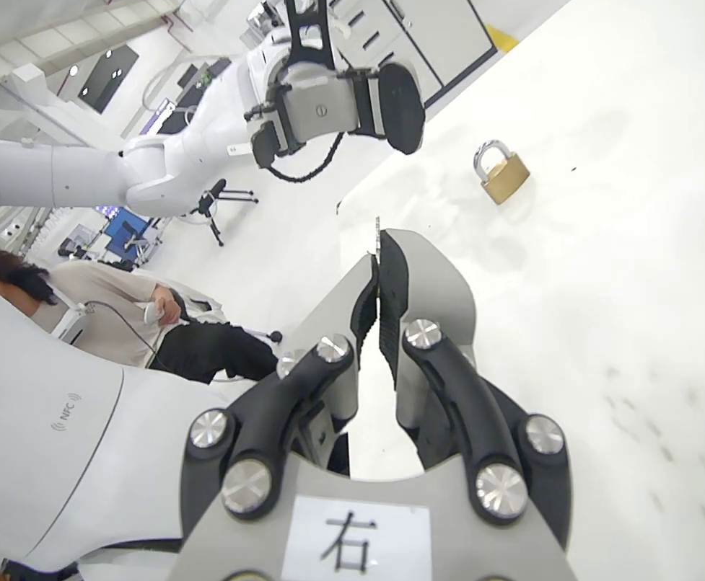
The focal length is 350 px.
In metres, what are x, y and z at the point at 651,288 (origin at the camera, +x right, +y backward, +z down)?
(0.188, -0.207, 0.000)

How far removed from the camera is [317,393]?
0.269 ft

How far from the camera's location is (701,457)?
159mm

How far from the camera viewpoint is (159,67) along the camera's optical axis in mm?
4802

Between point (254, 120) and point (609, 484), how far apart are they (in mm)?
309

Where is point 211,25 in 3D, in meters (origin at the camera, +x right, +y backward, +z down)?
(-2.105, -4.749, -3.958)

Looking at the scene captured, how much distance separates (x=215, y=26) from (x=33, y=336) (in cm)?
618.5

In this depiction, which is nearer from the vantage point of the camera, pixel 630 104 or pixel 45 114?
pixel 630 104

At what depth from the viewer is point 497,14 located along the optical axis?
2.205 m

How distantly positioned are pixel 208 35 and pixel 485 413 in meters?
6.492

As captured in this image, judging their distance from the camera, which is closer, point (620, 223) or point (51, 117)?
point (620, 223)

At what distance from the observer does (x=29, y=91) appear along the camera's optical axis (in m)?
3.316

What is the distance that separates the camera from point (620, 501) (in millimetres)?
176

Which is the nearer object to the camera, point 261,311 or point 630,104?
point 630,104

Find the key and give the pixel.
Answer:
(377, 234)

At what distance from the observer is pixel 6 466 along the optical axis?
1.003 feet

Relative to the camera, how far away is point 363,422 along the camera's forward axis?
1.114 ft

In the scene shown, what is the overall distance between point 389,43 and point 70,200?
211.3 cm
